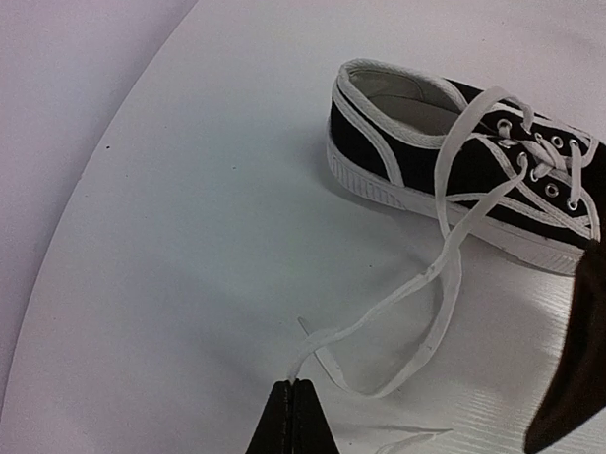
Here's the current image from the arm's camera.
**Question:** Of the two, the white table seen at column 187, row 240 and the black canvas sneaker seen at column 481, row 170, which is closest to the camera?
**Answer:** The closer one is the black canvas sneaker.

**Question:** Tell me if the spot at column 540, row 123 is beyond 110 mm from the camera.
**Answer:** Yes

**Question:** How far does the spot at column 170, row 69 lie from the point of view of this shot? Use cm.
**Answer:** The camera is 35.8 cm from the spot at column 170, row 69.

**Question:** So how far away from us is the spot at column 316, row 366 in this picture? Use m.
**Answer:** About 0.212 m.

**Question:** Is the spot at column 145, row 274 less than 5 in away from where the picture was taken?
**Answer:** No

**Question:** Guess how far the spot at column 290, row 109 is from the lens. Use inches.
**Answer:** Its depth is about 11.1 in.

